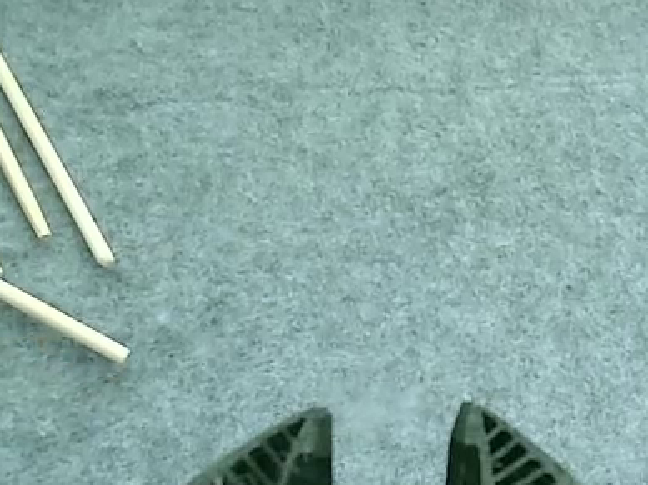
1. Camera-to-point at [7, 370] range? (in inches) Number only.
10.0
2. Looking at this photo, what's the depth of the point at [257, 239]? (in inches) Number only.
11.8
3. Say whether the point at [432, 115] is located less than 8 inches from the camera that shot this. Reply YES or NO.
NO
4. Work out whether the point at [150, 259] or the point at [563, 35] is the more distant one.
point at [563, 35]
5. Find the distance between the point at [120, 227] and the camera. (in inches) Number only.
11.4
